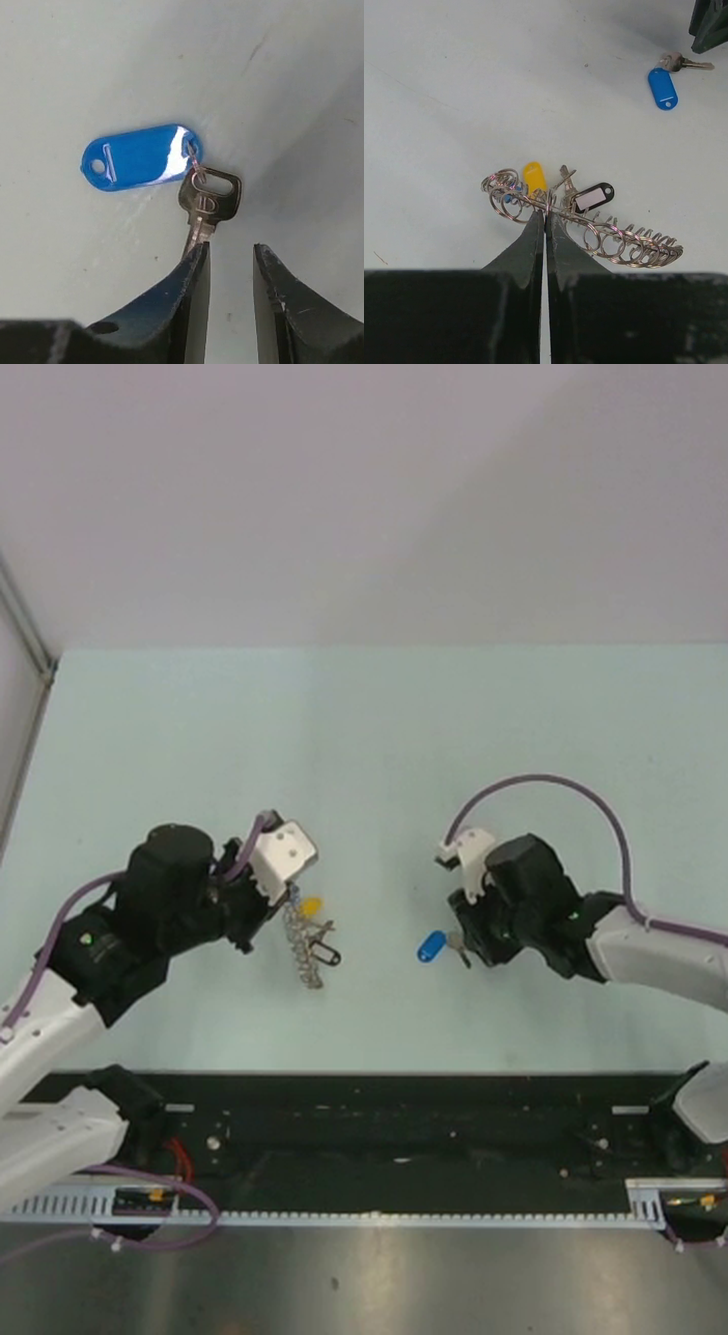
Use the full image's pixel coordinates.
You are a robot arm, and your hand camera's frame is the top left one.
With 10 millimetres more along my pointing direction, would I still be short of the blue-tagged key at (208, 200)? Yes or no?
Yes
